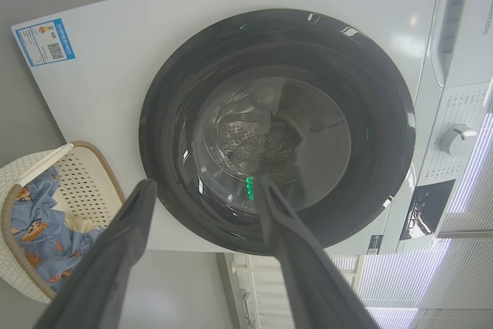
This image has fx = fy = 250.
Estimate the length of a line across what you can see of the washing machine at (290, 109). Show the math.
True size ≈ 77.2 cm
Endpoints: (50, 109), (485, 109)
Size in pixels = 485 - 50 = 435 px
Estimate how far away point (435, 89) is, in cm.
38.9
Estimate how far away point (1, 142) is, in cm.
44.8
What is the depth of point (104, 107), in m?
0.477
